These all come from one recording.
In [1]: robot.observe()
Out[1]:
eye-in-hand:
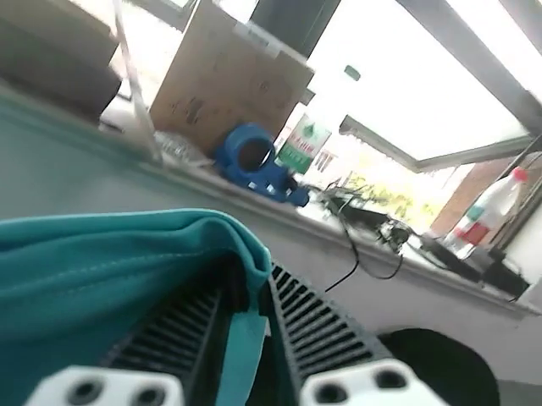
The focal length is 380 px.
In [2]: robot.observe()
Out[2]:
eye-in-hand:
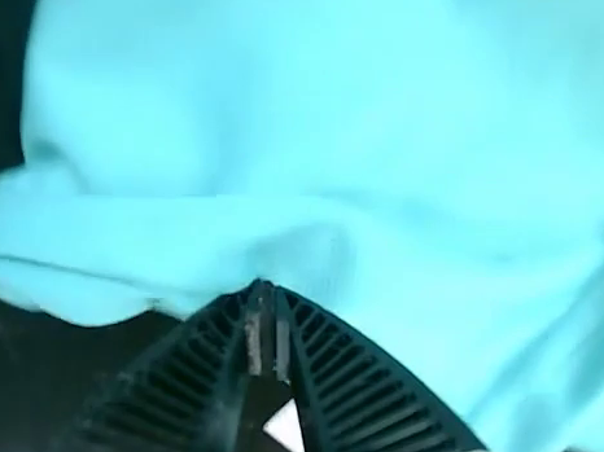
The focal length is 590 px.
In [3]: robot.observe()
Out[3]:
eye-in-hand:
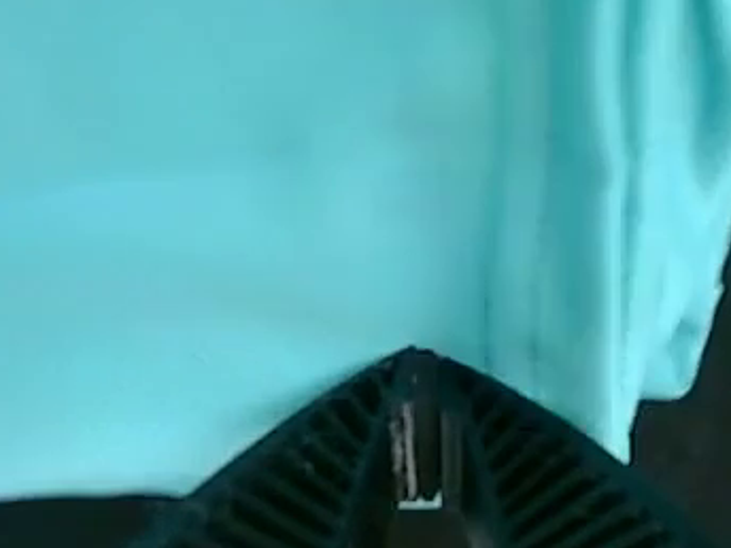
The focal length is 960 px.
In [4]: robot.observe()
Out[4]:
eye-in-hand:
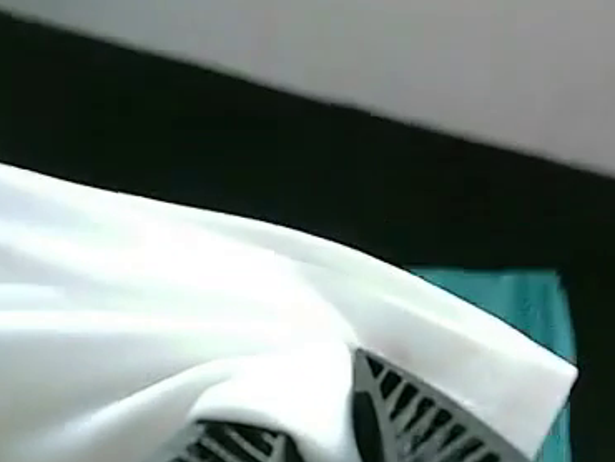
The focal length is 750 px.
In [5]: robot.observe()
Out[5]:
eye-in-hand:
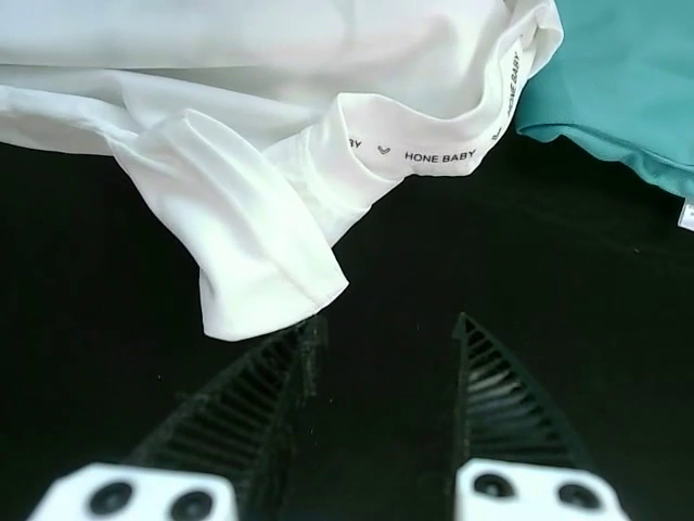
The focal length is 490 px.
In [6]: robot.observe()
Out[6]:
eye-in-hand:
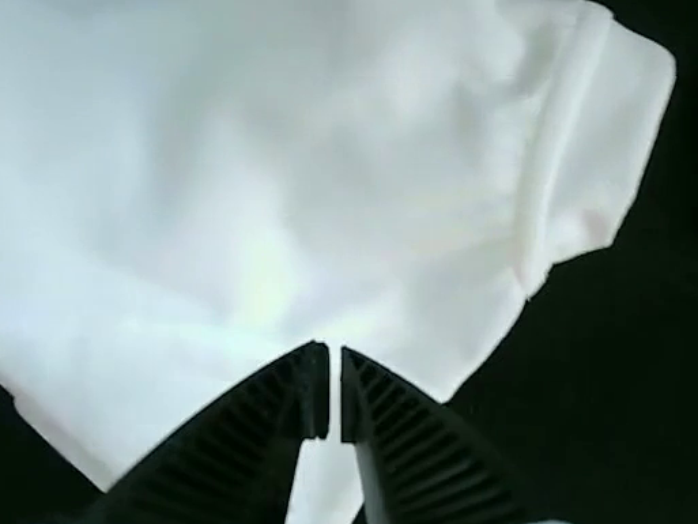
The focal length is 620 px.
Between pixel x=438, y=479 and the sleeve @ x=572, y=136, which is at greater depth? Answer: The sleeve @ x=572, y=136
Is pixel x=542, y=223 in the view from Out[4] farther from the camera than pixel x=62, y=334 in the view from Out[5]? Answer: Yes
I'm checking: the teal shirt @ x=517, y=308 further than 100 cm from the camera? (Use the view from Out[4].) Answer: No
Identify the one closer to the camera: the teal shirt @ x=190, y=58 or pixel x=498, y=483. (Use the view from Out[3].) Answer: Pixel x=498, y=483
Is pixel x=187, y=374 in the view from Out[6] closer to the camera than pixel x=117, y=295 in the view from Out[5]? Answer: Yes
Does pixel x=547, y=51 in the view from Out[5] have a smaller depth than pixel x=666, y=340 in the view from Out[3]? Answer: No
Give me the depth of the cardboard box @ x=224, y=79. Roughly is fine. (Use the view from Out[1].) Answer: ~71 cm
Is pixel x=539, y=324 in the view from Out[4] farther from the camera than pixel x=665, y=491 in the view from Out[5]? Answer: Yes
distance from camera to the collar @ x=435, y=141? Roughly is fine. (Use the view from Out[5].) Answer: ~18 cm
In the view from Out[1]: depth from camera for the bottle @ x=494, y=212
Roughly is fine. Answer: ~117 cm
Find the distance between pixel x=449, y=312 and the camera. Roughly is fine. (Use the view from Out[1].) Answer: ~101 cm
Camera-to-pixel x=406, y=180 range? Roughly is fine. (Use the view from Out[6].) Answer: ~19 cm
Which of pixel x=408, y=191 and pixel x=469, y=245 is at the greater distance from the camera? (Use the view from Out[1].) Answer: Pixel x=408, y=191
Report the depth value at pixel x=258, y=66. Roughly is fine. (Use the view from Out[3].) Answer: ~13 cm
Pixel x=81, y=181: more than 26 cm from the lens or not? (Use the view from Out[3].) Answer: No
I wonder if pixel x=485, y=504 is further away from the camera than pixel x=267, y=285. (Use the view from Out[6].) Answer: No
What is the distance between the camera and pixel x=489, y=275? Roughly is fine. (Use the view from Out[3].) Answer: ~13 cm
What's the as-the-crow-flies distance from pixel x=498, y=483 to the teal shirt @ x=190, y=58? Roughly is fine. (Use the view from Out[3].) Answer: ~7 cm
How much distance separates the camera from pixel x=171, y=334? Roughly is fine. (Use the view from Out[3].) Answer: ~14 cm
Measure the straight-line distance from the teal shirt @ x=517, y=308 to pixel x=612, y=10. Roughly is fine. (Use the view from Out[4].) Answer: ~20 cm
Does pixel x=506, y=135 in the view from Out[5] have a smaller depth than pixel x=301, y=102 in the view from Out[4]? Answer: Yes
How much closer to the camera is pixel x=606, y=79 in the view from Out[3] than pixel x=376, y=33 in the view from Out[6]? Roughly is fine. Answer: 6 cm
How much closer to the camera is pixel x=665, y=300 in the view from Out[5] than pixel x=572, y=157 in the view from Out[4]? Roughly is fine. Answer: 33 cm
